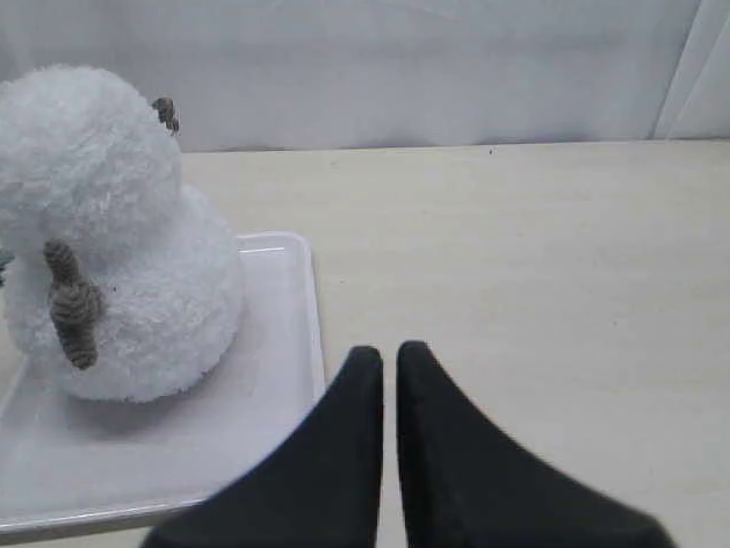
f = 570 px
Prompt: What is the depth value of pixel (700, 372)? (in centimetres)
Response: 38.2

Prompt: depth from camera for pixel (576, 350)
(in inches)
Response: 15.7

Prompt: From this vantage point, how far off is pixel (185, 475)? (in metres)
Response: 0.324

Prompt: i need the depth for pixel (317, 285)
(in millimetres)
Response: 464

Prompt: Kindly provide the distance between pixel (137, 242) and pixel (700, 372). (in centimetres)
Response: 35.7

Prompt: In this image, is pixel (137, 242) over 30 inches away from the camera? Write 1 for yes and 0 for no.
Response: 0

